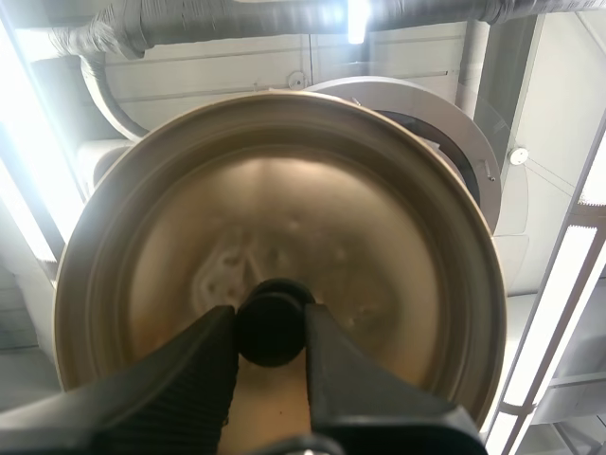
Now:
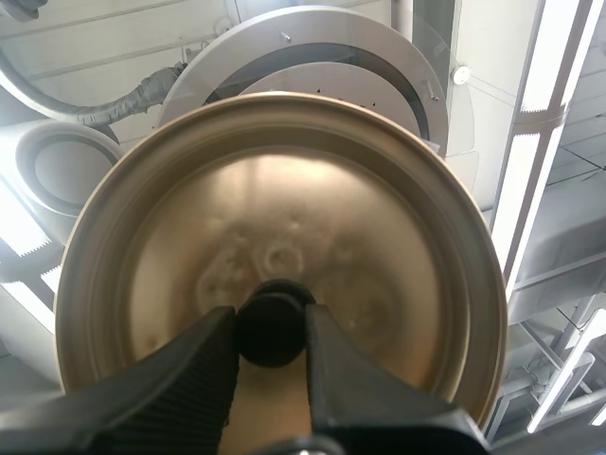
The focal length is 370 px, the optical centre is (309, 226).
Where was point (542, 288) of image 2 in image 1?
[582, 390]
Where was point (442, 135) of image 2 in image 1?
[493, 211]
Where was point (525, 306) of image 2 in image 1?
[561, 406]
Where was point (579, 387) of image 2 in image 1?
out of view
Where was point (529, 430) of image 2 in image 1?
out of view
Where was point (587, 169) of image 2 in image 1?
out of view
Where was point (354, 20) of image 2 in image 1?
[421, 94]
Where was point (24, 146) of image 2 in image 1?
[102, 162]
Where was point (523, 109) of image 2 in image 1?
[581, 201]
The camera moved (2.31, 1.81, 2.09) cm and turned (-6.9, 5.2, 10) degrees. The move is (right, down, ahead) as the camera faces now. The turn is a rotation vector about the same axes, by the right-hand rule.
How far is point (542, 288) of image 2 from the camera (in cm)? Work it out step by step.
Match in image 1: (582, 390)
Lens distortion: small
Corrected for the turn = (582, 390) rotated by (6.9, -5.2, -10) degrees = (543, 290)
Parallax in y = 290 − 288 = 2 px, too small to triangulate
Depth by eye ≈ 229.7 cm
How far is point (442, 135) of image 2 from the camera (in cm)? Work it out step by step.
Match in image 1: (493, 211)
Lens distortion: small
Corrected for the turn = (493, 211) rotated by (6.9, -5.2, -10) degrees = (447, 139)
Parallax in x = 447 − 442 = 5 px, too small to triangulate
Depth by eye ≈ 124.4 cm
